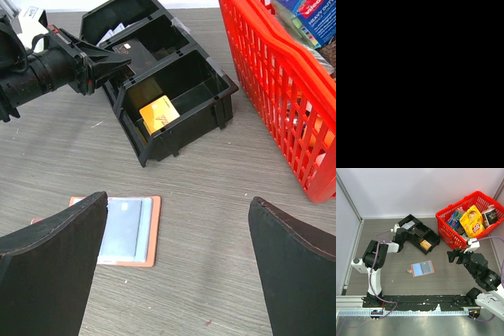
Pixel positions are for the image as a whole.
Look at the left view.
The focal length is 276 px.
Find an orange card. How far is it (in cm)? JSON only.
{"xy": [160, 113], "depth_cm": 46.5}
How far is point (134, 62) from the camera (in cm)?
47.7
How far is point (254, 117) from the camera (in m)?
0.449
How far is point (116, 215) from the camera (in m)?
0.405
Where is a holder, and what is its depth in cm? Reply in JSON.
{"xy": [197, 125], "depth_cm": 41.7}
